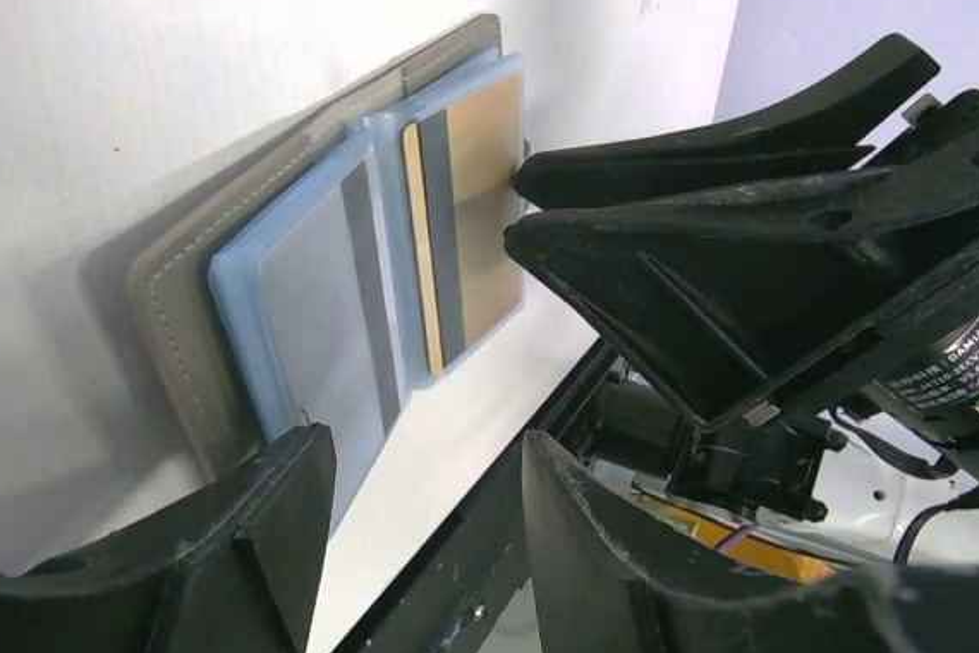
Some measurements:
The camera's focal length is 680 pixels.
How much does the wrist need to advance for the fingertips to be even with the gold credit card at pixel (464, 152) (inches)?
4
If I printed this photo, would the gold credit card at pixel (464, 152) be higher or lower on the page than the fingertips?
higher
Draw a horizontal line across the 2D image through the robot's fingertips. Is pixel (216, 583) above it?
no
